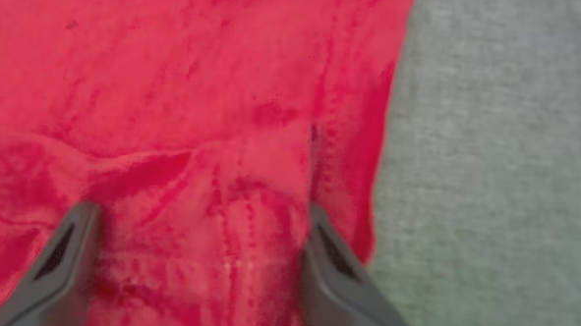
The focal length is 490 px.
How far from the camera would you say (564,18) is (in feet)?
0.432

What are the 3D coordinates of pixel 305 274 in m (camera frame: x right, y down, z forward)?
(0.003, 0.021, 0.090)

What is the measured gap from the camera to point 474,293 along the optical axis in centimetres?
10.2

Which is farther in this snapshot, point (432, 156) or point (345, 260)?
point (432, 156)

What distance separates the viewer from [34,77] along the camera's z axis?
0.365ft

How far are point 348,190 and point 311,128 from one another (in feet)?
0.052

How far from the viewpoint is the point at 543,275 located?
0.104 meters

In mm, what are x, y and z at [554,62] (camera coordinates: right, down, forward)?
(60, -23, 126)

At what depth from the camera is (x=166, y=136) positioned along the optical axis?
10.7cm

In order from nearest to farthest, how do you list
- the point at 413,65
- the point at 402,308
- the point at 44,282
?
the point at 44,282 < the point at 402,308 < the point at 413,65

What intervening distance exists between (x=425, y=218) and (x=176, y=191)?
2.05 inches

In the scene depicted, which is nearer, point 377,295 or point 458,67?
point 377,295

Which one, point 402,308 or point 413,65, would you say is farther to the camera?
point 413,65

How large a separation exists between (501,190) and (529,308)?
2.4cm

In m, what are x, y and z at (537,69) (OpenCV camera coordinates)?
(0.056, -0.021, 0.124)

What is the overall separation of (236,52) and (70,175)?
4.9 centimetres

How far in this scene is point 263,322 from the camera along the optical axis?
9.1 cm

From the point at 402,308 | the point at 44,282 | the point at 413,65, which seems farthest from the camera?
the point at 413,65

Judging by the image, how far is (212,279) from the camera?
0.093 meters

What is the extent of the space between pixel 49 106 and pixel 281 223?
63 mm

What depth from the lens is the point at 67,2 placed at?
0.396 feet

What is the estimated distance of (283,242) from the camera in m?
0.096

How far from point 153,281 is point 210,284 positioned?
12 millimetres
